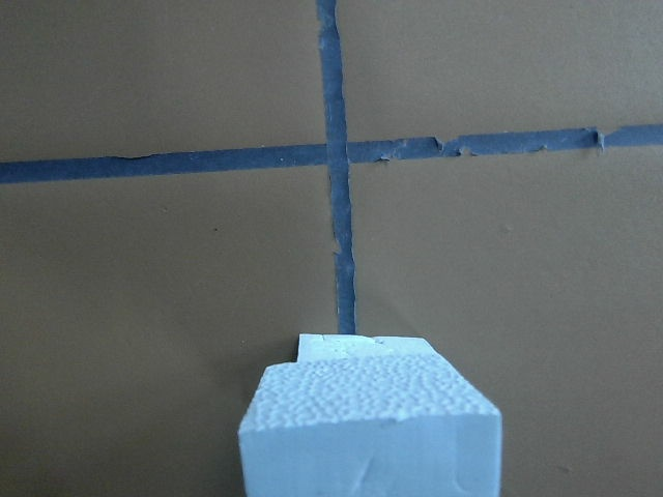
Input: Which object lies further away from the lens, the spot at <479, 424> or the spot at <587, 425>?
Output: The spot at <587, 425> is the more distant one.
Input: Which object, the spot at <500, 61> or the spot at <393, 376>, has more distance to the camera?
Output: Farther: the spot at <500, 61>
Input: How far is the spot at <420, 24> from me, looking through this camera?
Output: Approximately 0.226 metres.
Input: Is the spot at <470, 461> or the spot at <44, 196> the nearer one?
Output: Looks like the spot at <470, 461>.
